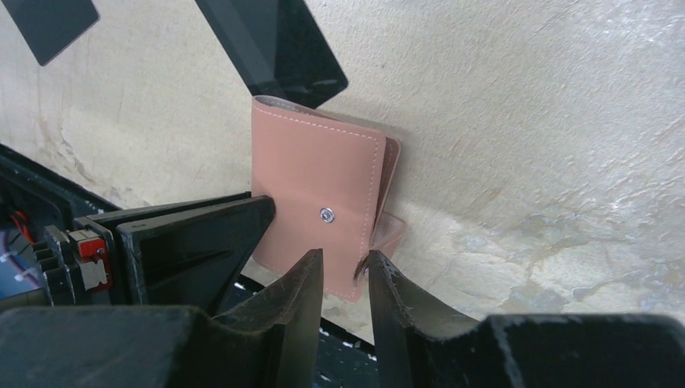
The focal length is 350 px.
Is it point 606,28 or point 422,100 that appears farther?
point 422,100

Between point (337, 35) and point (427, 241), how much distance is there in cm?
11.0

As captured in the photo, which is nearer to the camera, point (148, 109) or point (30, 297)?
point (30, 297)

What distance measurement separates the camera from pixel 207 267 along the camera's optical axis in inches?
6.60

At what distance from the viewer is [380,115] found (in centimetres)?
16.7

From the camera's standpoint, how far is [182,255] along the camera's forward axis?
0.512ft

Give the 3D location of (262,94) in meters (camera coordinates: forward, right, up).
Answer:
(0.188, -0.046, 0.056)

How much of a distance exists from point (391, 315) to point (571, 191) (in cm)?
11.2

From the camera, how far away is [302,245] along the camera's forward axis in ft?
0.660

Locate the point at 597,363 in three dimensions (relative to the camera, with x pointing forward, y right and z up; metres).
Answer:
(0.031, 0.022, -0.015)

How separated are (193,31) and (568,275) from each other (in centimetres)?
22.7

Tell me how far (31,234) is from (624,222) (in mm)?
482

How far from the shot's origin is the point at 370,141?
155mm

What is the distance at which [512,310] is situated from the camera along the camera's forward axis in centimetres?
18.2

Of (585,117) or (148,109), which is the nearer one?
(585,117)

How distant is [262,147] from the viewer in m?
0.184

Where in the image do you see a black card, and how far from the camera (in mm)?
(275,48), 174 mm

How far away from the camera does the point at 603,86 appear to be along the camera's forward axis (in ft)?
0.421
